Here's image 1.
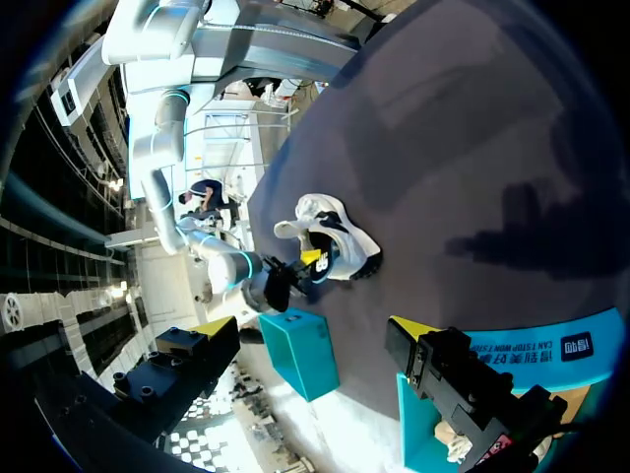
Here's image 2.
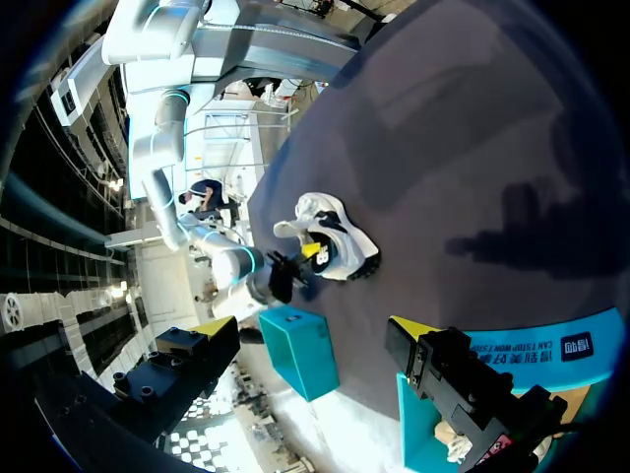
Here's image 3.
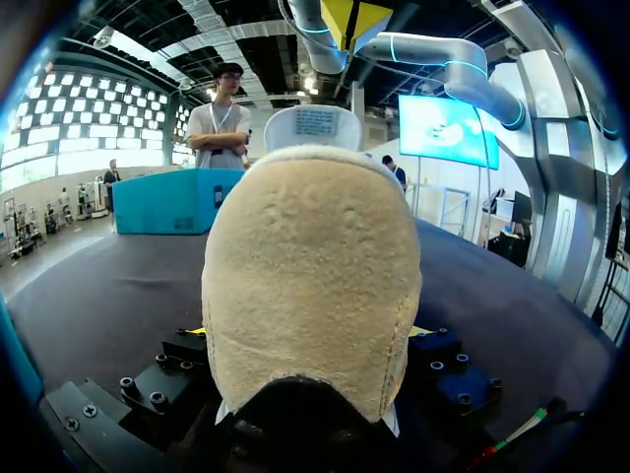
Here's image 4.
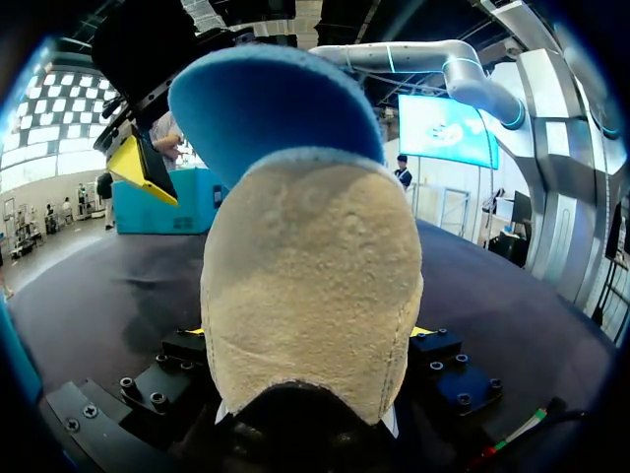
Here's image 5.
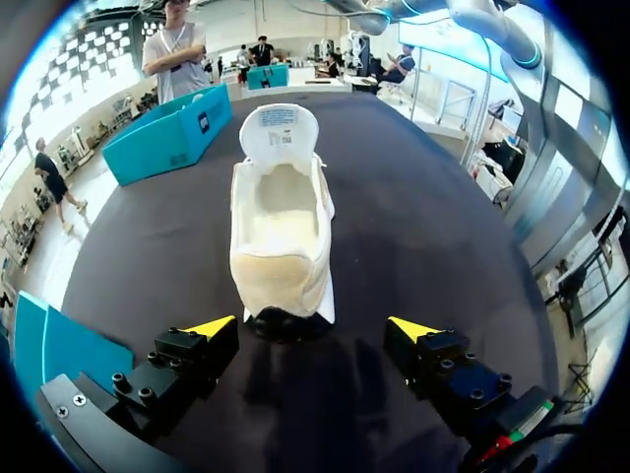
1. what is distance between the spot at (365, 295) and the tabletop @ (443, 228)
17.5 cm
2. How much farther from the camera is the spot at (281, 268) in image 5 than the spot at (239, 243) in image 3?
7.5 cm
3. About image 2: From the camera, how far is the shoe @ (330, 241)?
44.0 cm
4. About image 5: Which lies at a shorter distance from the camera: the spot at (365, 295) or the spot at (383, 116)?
the spot at (365, 295)
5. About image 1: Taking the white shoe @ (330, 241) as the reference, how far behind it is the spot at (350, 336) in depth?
11.4 cm
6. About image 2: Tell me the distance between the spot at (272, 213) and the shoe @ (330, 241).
54.2 cm
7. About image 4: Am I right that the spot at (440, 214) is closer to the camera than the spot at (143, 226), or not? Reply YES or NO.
NO
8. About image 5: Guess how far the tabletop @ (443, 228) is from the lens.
27.8 cm
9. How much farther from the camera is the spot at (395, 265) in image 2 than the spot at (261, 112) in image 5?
24.0 cm
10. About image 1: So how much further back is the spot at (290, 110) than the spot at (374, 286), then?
167.7 cm
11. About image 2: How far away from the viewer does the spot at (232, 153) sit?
390.1 cm
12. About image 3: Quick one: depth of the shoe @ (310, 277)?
5.0 cm
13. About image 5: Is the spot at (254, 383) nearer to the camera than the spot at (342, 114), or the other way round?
the spot at (254, 383)
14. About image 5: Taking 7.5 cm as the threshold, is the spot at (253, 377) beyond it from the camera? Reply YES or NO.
YES
